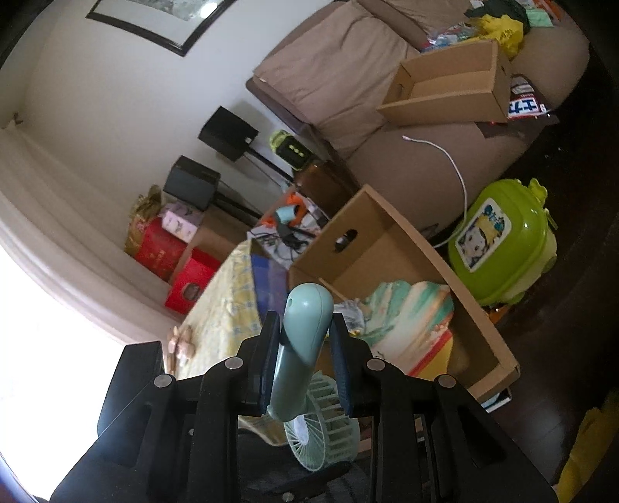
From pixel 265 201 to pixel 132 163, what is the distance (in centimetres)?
79.1

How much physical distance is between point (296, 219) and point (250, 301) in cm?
47.3

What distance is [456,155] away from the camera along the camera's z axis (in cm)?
39.4

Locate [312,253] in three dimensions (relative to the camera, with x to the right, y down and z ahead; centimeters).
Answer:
(1.8, -0.7, 49.7)

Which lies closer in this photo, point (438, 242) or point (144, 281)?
point (438, 242)

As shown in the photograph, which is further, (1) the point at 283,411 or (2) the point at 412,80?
(2) the point at 412,80

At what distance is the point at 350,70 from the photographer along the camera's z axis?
617 mm

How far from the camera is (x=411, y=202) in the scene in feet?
1.526

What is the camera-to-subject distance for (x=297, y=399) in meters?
0.125

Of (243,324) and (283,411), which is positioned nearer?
(283,411)

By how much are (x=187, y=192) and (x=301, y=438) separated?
1004mm

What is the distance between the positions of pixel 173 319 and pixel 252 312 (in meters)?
0.740

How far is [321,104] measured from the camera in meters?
0.693

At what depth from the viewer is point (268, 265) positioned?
0.482m

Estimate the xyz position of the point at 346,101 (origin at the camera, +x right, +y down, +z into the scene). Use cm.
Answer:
(14.2, -51.4, 66.5)

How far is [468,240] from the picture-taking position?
0.421m

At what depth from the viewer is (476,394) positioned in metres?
0.125

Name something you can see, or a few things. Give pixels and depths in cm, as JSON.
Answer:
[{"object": "green toy case", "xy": [502, 247], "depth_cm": 32.9}, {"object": "open cardboard box", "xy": [391, 232], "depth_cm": 46.3}]
